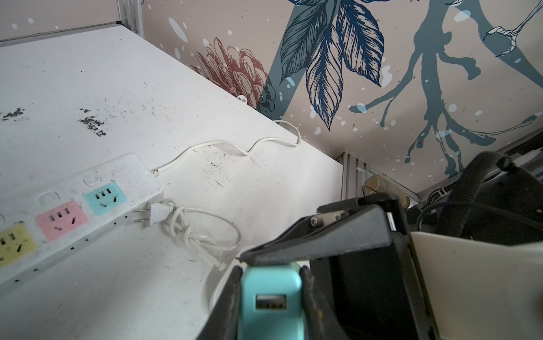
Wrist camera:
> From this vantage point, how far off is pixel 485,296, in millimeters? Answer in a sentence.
The depth of pixel 485,296 is 85 millimeters.
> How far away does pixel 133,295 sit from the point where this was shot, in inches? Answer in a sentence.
In this image, the depth of pixel 133,295 is roughly 8.8 inches.
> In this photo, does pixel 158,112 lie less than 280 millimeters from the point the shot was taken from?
no
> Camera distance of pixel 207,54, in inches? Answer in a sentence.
The distance from the camera to pixel 207,54 is 21.5 inches.
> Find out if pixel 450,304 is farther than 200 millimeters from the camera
no
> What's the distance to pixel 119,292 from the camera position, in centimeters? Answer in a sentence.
Pixel 119,292 sits 22.1 centimeters from the camera.
